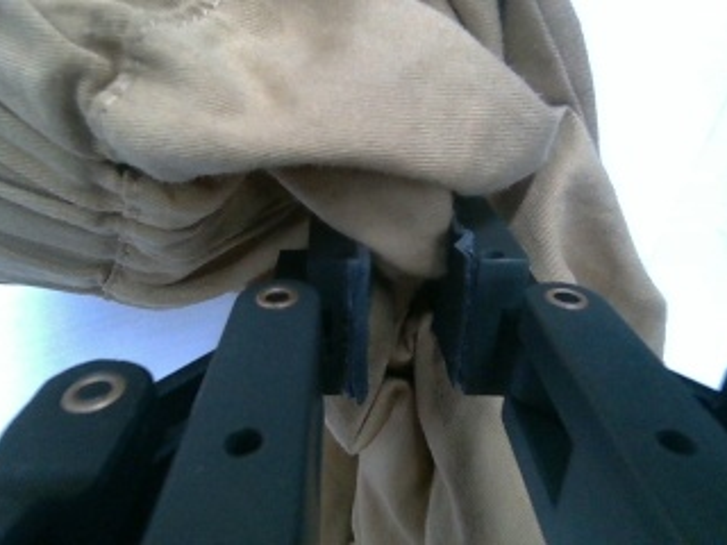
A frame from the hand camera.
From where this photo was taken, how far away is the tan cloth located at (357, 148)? 78 millimeters
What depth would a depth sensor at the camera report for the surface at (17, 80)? 68 millimeters
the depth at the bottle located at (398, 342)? not in view
